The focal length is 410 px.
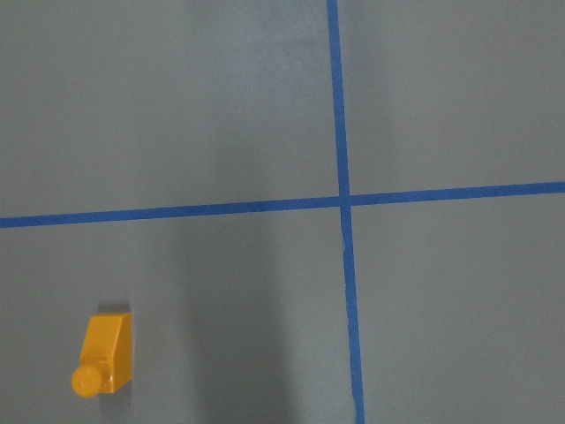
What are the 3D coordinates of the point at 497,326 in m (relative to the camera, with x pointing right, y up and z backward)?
(0.195, -0.105, -0.371)

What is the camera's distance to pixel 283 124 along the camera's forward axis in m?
0.395

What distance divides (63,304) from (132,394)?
11.1cm

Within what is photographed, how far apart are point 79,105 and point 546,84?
1.484 ft

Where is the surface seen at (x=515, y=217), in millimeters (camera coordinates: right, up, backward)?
(213, -7, -376)

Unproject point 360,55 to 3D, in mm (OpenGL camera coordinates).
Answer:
(74, 150, -394)

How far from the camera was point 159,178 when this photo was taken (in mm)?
401

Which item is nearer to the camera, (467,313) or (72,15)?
(467,313)

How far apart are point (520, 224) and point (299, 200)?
8.04 inches

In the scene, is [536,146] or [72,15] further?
[72,15]

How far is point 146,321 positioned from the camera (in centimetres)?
39.4

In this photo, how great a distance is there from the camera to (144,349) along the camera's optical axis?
0.392 m

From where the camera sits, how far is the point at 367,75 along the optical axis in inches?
15.45

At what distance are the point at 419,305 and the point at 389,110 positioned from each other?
185 millimetres

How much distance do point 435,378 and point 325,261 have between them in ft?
0.479

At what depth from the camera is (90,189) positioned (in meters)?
0.405

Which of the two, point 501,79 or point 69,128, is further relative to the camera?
point 69,128

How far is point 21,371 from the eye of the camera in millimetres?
399

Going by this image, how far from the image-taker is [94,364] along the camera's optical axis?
13.82 inches

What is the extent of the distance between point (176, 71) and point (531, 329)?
0.415 meters

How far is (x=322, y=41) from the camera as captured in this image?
0.397 meters
